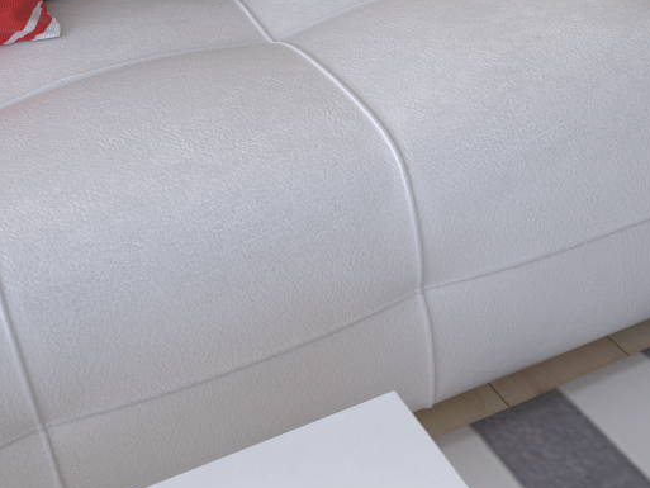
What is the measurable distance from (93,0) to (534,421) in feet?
2.73

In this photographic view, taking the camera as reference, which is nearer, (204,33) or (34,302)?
(34,302)

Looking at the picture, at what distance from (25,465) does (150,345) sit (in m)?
0.17

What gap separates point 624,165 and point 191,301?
50 cm

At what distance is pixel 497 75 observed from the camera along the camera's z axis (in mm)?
1228

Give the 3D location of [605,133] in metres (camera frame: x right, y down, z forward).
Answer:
(0.31, -0.12, 1.22)

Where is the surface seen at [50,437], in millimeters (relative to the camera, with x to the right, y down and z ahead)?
(-266, 187, 1129)

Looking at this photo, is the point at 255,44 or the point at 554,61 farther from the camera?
the point at 255,44

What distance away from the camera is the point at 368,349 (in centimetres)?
122

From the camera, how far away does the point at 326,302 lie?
1.17 meters

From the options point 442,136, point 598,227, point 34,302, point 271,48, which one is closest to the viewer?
point 34,302

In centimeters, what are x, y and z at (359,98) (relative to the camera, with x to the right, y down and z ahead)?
(4, -16, 123)

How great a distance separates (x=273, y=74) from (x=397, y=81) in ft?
0.50

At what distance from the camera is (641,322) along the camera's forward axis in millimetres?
1503

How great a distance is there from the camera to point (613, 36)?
127cm

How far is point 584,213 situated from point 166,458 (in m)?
0.52

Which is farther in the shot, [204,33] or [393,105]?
[204,33]

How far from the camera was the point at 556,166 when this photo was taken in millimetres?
1209

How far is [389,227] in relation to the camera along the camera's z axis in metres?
1.16

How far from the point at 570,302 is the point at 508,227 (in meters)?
0.15

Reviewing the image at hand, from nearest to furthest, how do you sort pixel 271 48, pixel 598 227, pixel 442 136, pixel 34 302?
1. pixel 34 302
2. pixel 442 136
3. pixel 598 227
4. pixel 271 48

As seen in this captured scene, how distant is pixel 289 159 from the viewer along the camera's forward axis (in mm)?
1144

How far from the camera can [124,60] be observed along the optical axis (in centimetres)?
142
